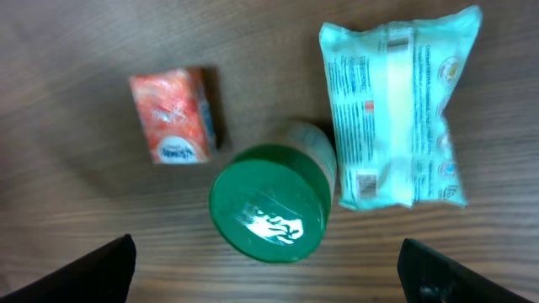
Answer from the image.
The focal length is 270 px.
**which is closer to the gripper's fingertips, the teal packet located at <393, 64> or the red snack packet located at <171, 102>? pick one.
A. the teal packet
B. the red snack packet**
A.

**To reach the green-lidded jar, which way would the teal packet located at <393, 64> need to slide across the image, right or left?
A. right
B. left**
B.

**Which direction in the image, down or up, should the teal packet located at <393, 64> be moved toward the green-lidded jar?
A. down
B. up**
A.

